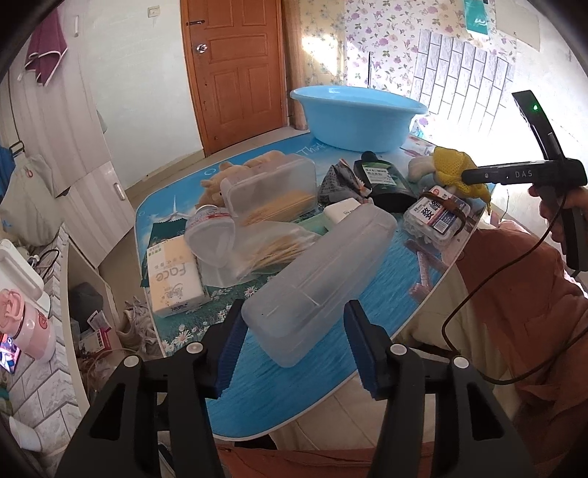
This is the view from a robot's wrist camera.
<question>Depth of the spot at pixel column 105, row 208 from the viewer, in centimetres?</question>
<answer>74.6 centimetres</answer>
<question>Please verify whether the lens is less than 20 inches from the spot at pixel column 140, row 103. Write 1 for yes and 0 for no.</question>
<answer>0</answer>
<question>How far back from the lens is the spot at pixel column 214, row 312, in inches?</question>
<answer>6.7 inches</answer>
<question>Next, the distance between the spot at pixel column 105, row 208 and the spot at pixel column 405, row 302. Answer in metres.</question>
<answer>1.133 metres</answer>
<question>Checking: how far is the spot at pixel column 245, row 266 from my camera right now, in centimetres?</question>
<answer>17.2 centimetres</answer>
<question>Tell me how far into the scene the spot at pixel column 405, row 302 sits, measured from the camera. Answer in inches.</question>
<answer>6.5 inches</answer>
